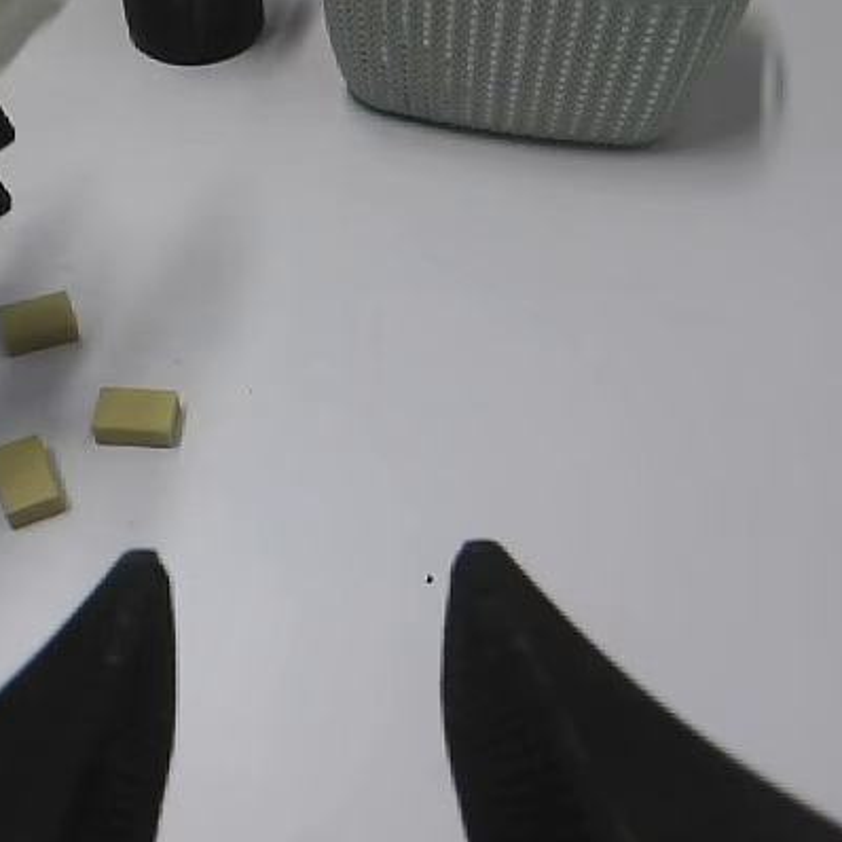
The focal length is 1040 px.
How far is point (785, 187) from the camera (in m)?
0.482
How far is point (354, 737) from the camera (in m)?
0.332
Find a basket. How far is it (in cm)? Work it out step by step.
Pixel: (546, 41)
Endpoints: (333, 44), (722, 44)
Apparent size = 722 − 333 = 389 px
Real size ≈ 17.6 cm
Depth = focal length × real size ÷ apparent size = 1040 × 17.6 ÷ 389 = 47.1 cm
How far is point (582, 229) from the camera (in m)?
0.470
